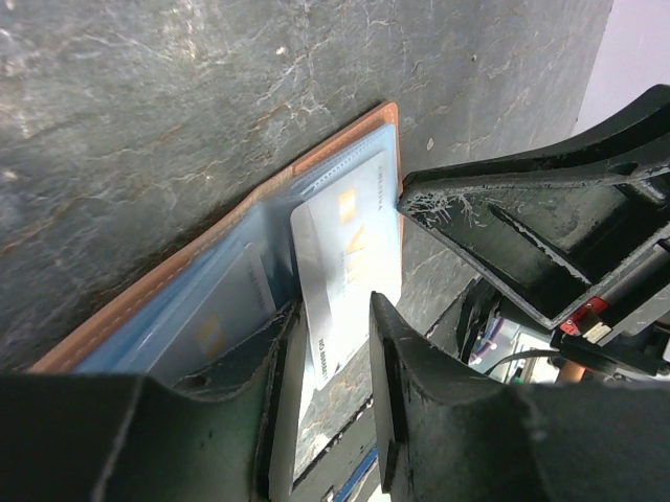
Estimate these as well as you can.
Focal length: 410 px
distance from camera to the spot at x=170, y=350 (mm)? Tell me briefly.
The spot at x=170, y=350 sits 105 mm from the camera.
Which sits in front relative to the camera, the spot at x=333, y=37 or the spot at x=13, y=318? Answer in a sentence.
In the depth comparison of the spot at x=333, y=37 and the spot at x=13, y=318, the closer one is the spot at x=13, y=318.
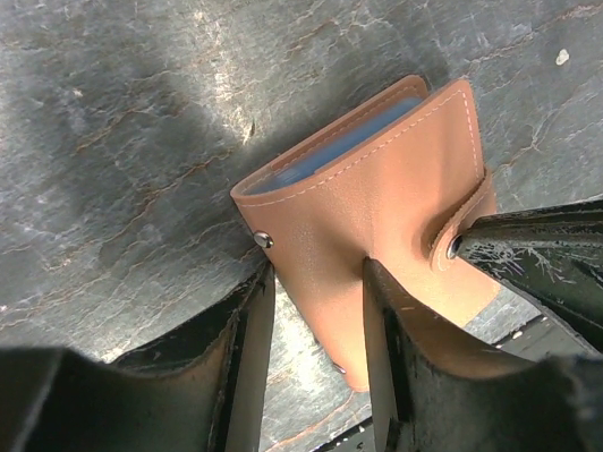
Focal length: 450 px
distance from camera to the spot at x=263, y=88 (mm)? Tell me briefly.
The spot at x=263, y=88 sits 124 mm from the camera.
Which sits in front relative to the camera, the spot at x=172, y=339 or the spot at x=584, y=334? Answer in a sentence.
In the depth comparison of the spot at x=172, y=339 and the spot at x=584, y=334, the closer one is the spot at x=172, y=339.
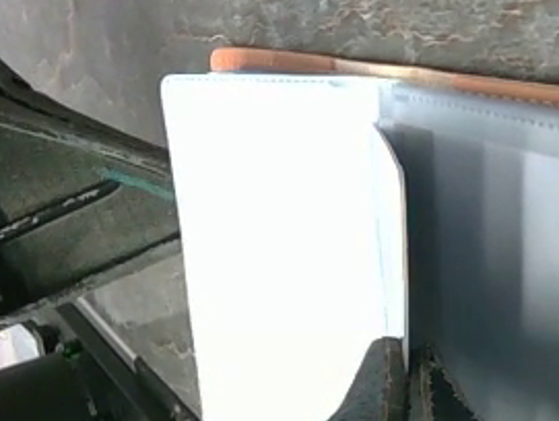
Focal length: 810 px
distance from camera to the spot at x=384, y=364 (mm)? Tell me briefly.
The spot at x=384, y=364 sits 130 mm from the camera.
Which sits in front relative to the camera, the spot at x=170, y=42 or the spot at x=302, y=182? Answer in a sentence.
In the depth comparison of the spot at x=170, y=42 and the spot at x=302, y=182, the closer one is the spot at x=302, y=182.
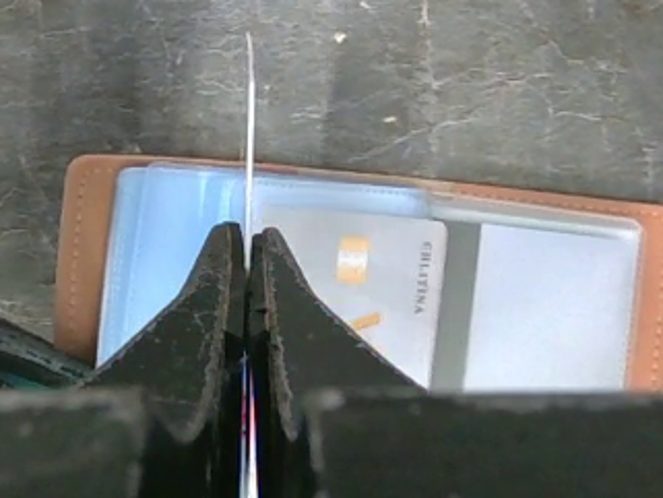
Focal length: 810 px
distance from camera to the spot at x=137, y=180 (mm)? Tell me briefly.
The spot at x=137, y=180 sits 204 mm from the camera.
